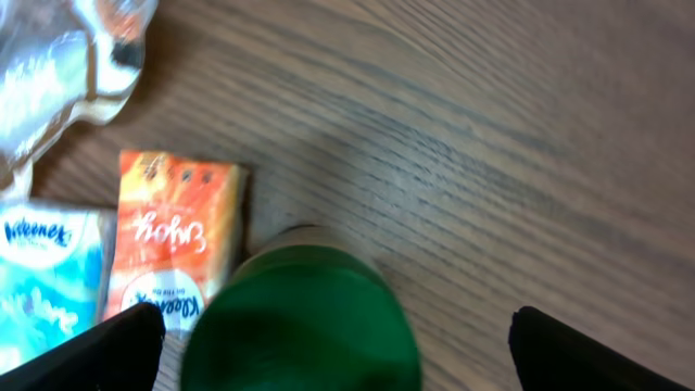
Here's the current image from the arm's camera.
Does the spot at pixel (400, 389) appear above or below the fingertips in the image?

Below

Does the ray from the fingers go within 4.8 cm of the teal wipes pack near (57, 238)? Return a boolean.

False

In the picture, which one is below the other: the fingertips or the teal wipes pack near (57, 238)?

The fingertips

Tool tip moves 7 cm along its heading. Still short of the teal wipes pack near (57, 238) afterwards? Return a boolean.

False

